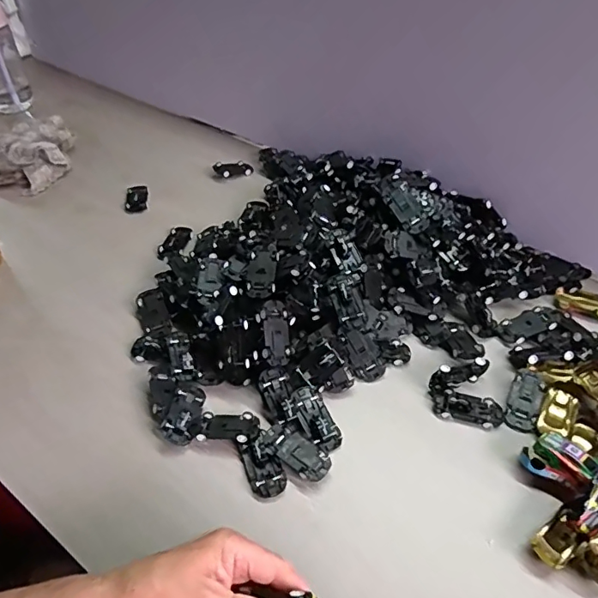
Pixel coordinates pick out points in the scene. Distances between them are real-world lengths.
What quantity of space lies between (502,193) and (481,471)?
0.82 metres

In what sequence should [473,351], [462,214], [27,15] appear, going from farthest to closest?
[27,15]
[462,214]
[473,351]

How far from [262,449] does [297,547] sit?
87 millimetres

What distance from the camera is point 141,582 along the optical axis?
0.28 m

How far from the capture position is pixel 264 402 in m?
0.49

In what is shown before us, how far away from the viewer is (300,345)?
0.50 m

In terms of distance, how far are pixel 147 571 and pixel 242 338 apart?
0.24m

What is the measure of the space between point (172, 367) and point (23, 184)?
17.11 inches

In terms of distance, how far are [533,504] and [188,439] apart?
12.01 inches

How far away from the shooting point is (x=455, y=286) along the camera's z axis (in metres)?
0.57

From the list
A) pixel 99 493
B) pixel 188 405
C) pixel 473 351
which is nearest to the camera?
pixel 99 493

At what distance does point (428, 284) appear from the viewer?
560 mm

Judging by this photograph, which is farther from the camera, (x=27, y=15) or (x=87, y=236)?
(x=27, y=15)

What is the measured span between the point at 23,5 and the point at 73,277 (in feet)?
2.46

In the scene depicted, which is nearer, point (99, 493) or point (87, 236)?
point (99, 493)

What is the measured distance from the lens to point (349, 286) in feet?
1.73

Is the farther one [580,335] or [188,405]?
[580,335]

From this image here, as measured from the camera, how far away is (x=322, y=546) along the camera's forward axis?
40.0cm

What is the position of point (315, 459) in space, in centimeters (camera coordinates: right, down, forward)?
(1.4, 14.2, 43.0)

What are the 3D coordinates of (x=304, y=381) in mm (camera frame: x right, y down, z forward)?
(4, 83, 490)

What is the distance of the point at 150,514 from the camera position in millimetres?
401

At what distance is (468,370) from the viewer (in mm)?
494

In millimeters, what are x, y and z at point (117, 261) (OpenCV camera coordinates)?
(-238, -48, 635)
